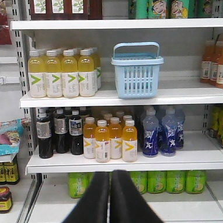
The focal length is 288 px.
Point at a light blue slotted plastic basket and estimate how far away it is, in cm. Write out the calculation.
Pixel: (137, 77)
Edge pixels: (114, 71), (159, 69)
Span in pixels = √((159 - 114)² + (71 - 69)²) = 45 px
Real span ≈ 17.2 cm
Distance from the camera = focal length · real span / span in pixels = 288 · 17.2 / 45 = 110.1 cm
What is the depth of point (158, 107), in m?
1.332
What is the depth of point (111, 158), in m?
1.286
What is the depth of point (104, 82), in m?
1.444
